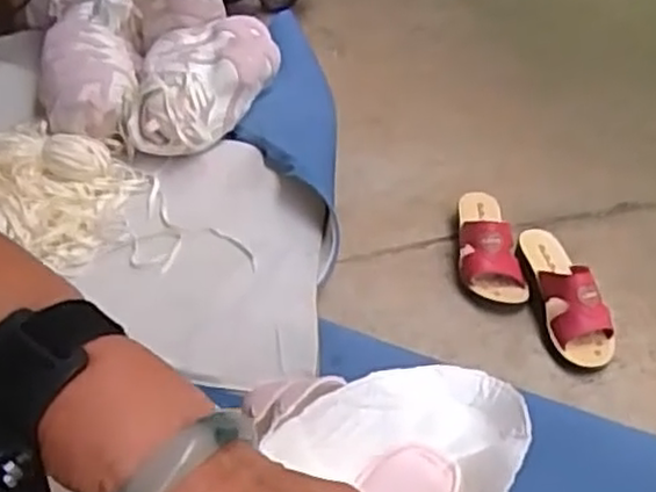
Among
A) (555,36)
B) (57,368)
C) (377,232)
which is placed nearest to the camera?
(57,368)

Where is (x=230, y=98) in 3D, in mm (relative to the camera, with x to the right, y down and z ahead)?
(-150, -227, 1208)

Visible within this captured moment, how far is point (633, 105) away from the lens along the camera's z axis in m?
1.489

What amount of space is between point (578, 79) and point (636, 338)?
706mm

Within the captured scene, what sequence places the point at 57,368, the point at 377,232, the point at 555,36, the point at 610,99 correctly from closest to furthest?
the point at 57,368 < the point at 377,232 < the point at 610,99 < the point at 555,36

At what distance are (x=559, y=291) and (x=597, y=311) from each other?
2.08 inches

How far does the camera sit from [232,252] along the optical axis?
3.639ft

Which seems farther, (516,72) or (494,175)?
(516,72)

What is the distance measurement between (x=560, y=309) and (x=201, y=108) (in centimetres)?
60.2

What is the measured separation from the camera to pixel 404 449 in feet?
1.883

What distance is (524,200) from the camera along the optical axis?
1.242 metres

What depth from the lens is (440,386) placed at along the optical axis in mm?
597

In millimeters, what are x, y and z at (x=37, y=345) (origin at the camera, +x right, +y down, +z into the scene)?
(-101, 35, 275)

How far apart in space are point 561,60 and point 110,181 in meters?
0.959

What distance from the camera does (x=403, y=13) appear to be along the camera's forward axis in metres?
1.754

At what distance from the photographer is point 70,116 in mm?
1218

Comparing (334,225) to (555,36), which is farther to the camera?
(555,36)

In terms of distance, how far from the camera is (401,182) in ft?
4.189

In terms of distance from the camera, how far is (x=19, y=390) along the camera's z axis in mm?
275

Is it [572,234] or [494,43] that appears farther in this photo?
[494,43]

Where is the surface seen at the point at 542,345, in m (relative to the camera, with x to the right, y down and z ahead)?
(0.282, 0.130, 1.030)

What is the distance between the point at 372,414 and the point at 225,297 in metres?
0.515

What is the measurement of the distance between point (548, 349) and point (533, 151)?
0.469 m
